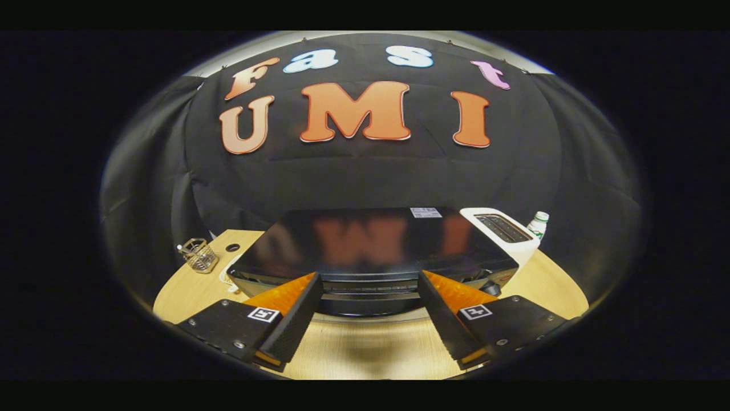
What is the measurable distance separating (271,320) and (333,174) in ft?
1.88

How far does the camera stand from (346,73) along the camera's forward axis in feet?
1.39

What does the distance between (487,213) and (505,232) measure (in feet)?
0.30

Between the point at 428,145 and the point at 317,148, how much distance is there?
14.04 inches

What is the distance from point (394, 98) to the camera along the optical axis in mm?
467

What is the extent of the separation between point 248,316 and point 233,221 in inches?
34.52

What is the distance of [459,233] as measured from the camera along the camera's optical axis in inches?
10.31

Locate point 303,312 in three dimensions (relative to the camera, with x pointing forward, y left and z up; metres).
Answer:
(0.099, 0.043, -0.074)

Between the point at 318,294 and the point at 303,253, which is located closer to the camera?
the point at 318,294

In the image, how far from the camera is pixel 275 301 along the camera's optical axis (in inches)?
3.80

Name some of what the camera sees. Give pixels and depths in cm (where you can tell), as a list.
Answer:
- wire basket (199, 255)
- black toaster oven (365, 242): 24.5 cm
- small white bottle (539, 224)
- white slot toaster (505, 231): 34.0 cm
- wooden table (365, 351): 22.9 cm

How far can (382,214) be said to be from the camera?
343 mm

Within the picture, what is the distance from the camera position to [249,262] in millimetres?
193

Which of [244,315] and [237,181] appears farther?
[237,181]

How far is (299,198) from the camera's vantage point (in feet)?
2.12

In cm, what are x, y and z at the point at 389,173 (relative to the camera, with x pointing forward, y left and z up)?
(59.3, -6.4, 14.6)

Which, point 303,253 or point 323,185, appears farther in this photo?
point 323,185

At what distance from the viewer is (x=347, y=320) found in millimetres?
296
